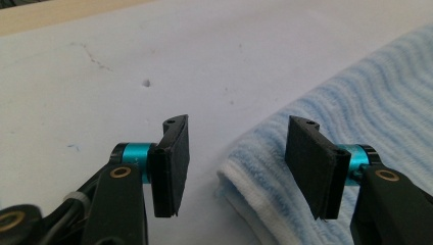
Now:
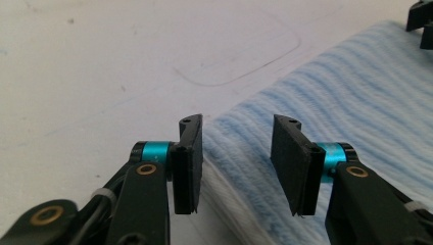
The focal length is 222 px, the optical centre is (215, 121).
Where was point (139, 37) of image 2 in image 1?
[237, 109]
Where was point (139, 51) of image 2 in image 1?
[244, 136]
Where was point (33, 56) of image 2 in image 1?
hidden
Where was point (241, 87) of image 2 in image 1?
hidden
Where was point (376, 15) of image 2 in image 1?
out of view
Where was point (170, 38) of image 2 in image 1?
[276, 108]
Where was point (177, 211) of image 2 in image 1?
on the gripper
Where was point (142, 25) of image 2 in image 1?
[235, 85]
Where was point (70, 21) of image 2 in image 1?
[146, 84]
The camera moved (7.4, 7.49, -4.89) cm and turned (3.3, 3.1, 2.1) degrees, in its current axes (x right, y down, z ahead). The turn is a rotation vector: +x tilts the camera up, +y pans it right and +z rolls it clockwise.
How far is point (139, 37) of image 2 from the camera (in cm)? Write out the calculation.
Match in image 1: (237, 109)
Lens distortion: small
Without the rotation = (237, 109) rotated by (-3.3, -3.1, -2.1) degrees = (225, 121)
Shift in x = 225 - 139 = 86 px
Pixels from centre = 225 - 215 = 10 px
Depth = (focal length × move right - pixels from centre × move ahead) / shift = (222 × 7.4 - 10 × (-4.89)) / 86 = (1642.8 - (-48.9)) / 86 = 1691.7 / 86 = 19.7 cm
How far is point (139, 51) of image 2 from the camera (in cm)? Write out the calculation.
Match in image 1: (244, 136)
Lens distortion: small
Without the rotation = (244, 136) rotated by (-3.3, -3.1, -2.1) degrees = (233, 148)
Shift in y = 148 - 51 = 97 px
Pixels from centre = 148 - 121 = 27 px
Depth = (focal length × move down - pixels from centre × move ahead) / shift = (222 × 7.49 - 27 × (-4.89)) / 97 = (1662.78 - (-132.03)) / 97 = 1794.81 / 97 = 18.5 cm
